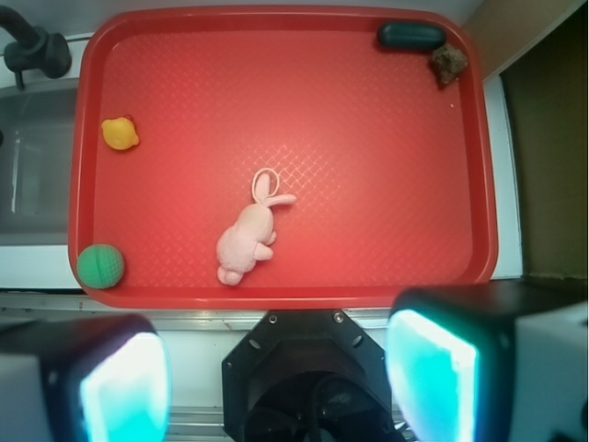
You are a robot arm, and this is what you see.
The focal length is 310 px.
How broad is the duck at (121, 133)?
(A) 0.033m (B) 0.016m
(A)
Tell me the distance from the viewpoint to the duck at (121, 133).
(A) 0.297m (B) 0.136m (C) 1.417m (D) 0.649m
(A)
